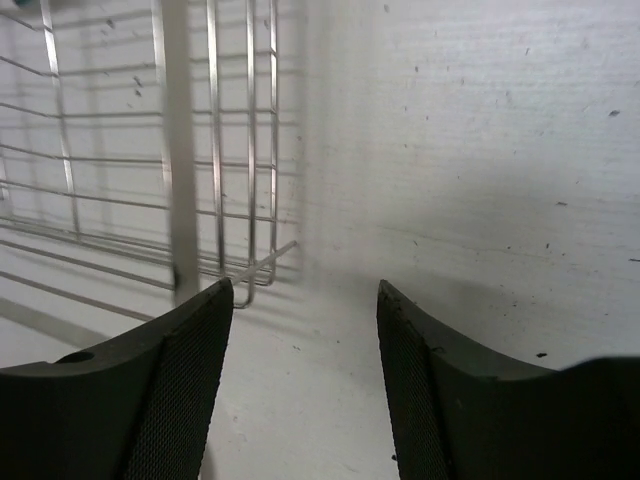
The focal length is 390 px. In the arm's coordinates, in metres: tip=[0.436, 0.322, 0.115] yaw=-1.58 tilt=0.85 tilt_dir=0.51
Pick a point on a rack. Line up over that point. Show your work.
Rack: pixel (178, 159)
Spot straight below the gripper: (384, 253)
Error right in the image ≈ -0.148 m
Error up in the image ≈ 0.054 m
Image right, in the arm's axes = (cos(yaw), sin(yaw)) = (cos(-1.58), sin(-1.58)) = (-0.009, -1.000)
Image up, in the arm's axes = (-sin(yaw), cos(yaw)) = (1.000, -0.009)
Move = error right × image right + error up × image up = -0.148 × (-0.009, -1.000) + 0.054 × (1.000, -0.009) = (0.055, 0.148) m
Goal = tip + move = (0.436, 0.322) + (0.055, 0.148) = (0.491, 0.470) m
Distance to move = √(0.055² + 0.148²) = 0.158 m
Lined up already (within 0.02 m)? 0.158 ≥ 0.02, so no
